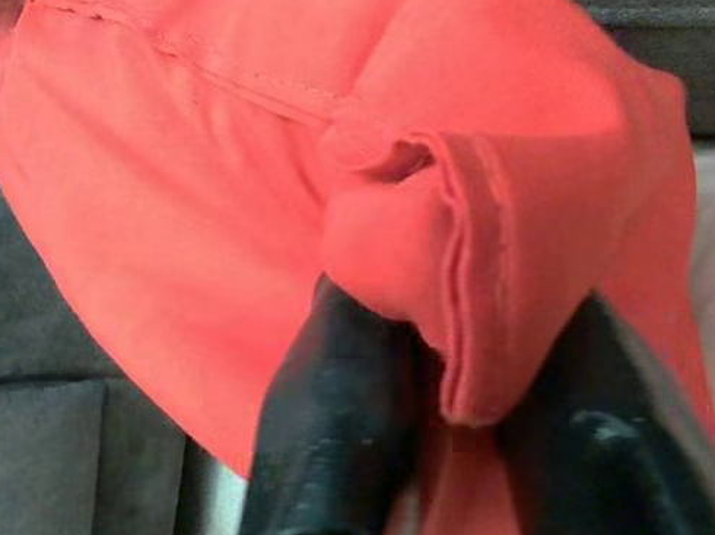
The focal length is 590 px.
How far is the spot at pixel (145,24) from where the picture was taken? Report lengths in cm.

16.2

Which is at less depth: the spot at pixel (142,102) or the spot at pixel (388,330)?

spot at pixel (388,330)

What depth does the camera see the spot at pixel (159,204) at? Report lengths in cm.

13.9

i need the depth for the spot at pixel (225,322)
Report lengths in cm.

12.3

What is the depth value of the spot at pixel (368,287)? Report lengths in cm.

6.5

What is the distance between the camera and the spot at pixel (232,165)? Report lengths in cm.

12.5

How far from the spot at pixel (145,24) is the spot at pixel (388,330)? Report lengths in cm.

13.6

